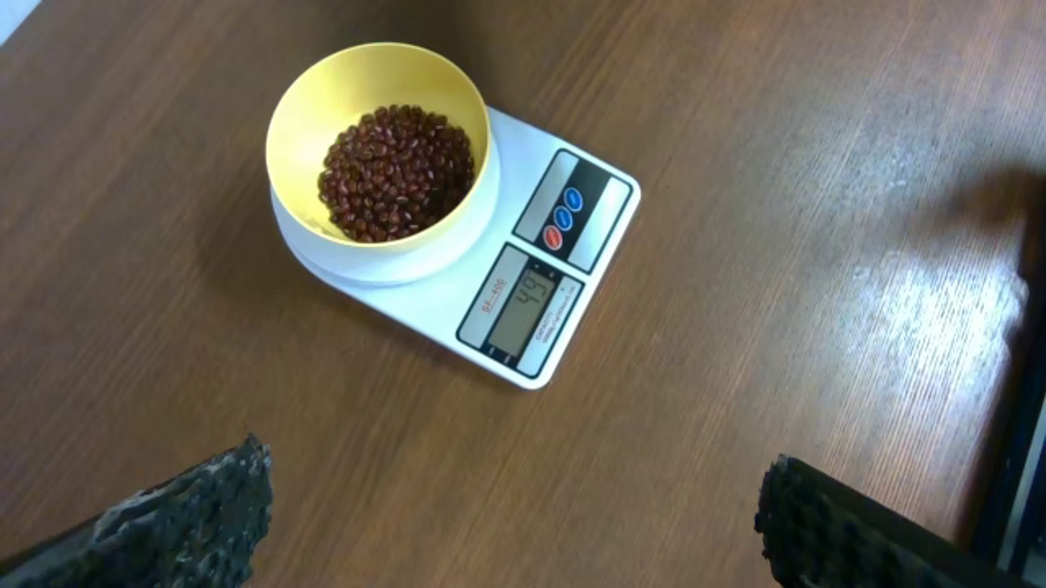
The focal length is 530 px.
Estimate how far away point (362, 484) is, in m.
0.32
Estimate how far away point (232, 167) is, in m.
0.37
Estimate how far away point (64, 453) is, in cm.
32.7
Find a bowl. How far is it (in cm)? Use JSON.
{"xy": [379, 74], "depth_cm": 30.9}
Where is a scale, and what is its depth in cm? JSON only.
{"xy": [520, 258], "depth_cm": 32.9}
